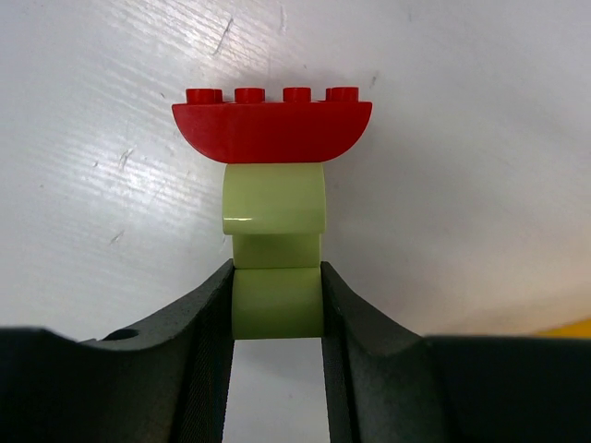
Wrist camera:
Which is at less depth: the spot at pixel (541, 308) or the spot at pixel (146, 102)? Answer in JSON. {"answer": "spot at pixel (146, 102)"}
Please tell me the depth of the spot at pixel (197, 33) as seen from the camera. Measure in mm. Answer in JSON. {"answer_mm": 144}
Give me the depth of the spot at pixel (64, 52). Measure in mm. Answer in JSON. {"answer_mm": 143}
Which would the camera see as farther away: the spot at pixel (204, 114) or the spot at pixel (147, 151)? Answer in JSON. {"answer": "spot at pixel (147, 151)"}
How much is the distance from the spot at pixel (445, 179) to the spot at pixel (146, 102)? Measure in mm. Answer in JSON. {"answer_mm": 140}
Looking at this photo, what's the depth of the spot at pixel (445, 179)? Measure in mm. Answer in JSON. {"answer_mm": 173}
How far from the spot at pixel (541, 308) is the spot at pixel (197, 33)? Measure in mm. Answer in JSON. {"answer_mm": 226}
